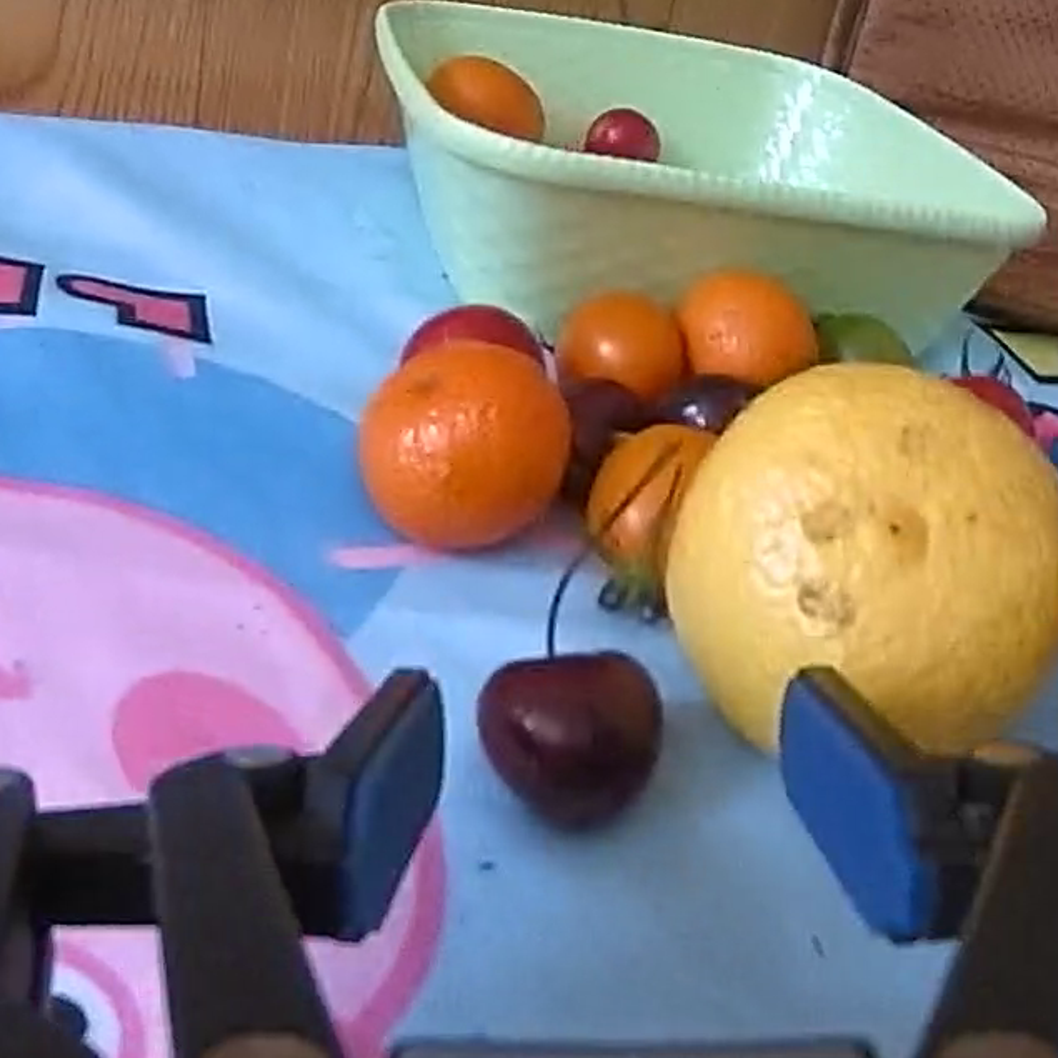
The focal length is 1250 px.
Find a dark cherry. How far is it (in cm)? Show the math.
Pixel: (572, 735)
Opposite edges: (560, 654), (586, 833)
Size in the image = √((586 − 560)² + (833 − 654)²) = 181 px
True size ≈ 2.7 cm
Distance = focal length × true size ÷ size in the image = 1250 × 2.7 ÷ 181 = 18.6 cm
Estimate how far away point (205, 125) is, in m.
0.404
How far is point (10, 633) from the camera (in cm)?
17.9
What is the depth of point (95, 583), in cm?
19.5
